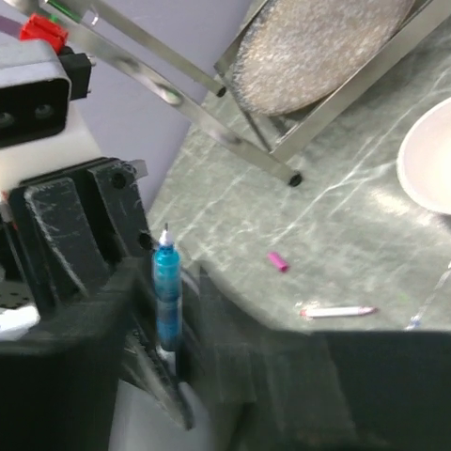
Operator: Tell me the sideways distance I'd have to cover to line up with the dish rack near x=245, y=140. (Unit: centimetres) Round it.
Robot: right 8 cm
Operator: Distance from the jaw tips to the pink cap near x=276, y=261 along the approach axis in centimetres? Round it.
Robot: 20 cm
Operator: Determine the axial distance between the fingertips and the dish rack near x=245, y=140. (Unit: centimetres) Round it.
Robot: 28 cm
